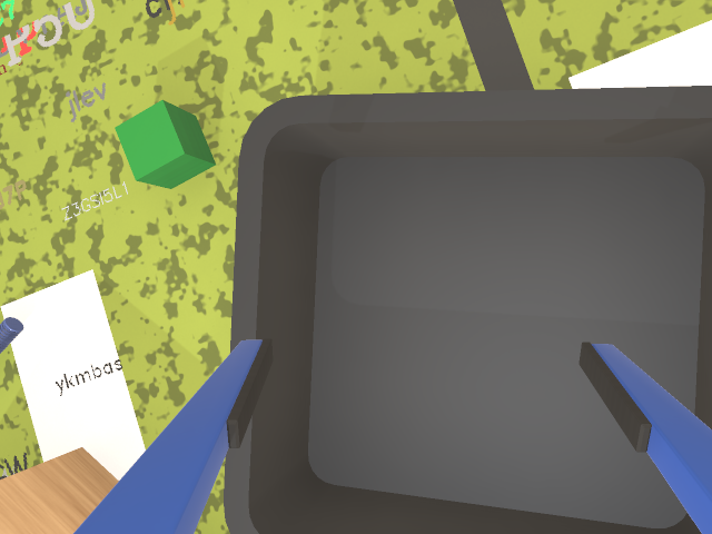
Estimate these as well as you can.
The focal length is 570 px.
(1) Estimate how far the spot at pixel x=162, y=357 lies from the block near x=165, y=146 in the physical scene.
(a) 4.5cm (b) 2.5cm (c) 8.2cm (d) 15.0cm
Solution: (c) 8.2cm
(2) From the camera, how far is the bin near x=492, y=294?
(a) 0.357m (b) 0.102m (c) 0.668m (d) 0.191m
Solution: (d) 0.191m
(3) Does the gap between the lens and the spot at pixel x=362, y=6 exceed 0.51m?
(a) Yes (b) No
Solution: (b) No
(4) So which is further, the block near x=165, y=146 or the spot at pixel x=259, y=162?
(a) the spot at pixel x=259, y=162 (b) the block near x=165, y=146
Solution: (b) the block near x=165, y=146
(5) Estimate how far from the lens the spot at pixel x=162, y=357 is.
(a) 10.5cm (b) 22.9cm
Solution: (b) 22.9cm
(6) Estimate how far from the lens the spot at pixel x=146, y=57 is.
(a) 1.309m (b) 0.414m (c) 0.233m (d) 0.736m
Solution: (c) 0.233m
